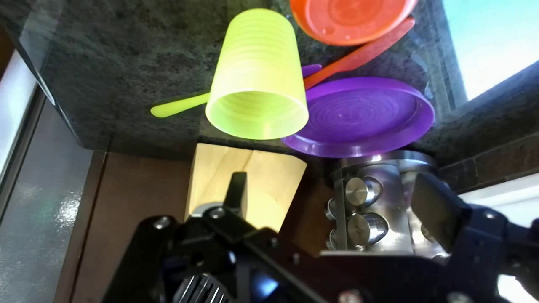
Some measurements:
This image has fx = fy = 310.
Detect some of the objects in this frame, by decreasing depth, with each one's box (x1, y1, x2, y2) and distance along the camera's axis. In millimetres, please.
1. wooden knife block: [186, 143, 307, 232]; 494 mm
2. purple plastic plate: [282, 77, 434, 158]; 390 mm
3. green plastic utensil: [150, 93, 210, 118]; 385 mm
4. purple plastic utensil: [302, 64, 322, 78]; 308 mm
5. orange plastic knife: [304, 17, 415, 90]; 282 mm
6. yellow-green plastic cup: [205, 9, 308, 140]; 200 mm

